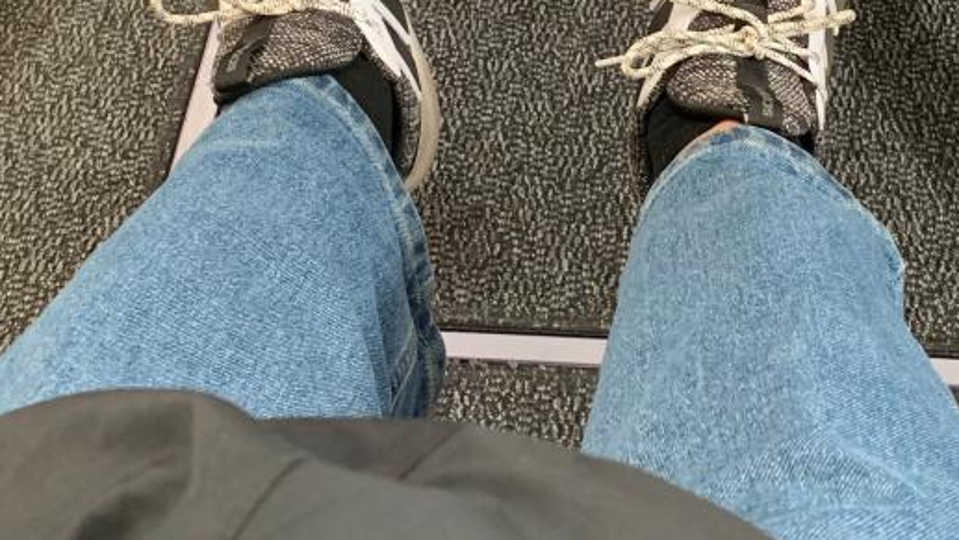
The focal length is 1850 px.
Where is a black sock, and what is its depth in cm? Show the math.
Location: (689, 128)
Endpoints: (644, 134), (813, 136)
Size in the image = √((813 - 644)² + (136 - 134)²) = 169 px
Real size ≈ 7.9 cm
Distance = focal length × real size / size in the image = 1850 × 7.9 / 169 = 86.5 cm
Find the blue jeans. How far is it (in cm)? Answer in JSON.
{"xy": [676, 401], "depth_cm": 64.0}
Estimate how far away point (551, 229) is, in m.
0.99
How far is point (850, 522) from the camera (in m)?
0.57
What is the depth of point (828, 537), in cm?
56.9
